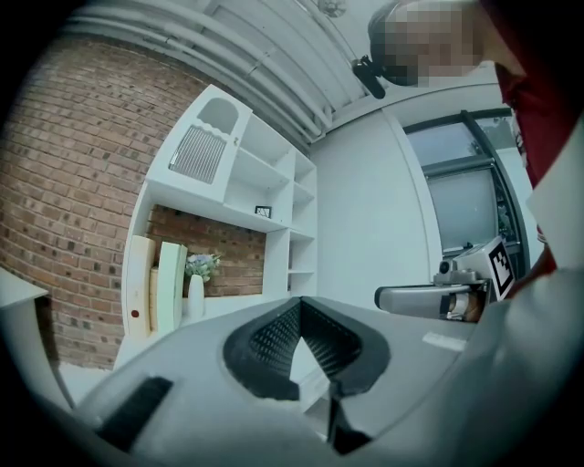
Give me the range from the camera to point (294, 281). Measure in millimetres. Format: JSON
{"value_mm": 1024}

How far does point (346, 217) lie from the point of view of this shot in millimetres? Format: JSON
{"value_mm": 1171}

Point (181, 320) or point (403, 211): which one is farther away from the camera? Format: JSON
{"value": "point (403, 211)"}

Given point (296, 174) and point (198, 277), return the one closer to the camera. Format: JSON
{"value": "point (198, 277)"}

Find the depth of point (368, 241). Measure in millimetres. Format: JSON
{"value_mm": 1008}

From point (368, 241), how far is point (181, 320) in millimetres? Format: JSON
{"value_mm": 1245}

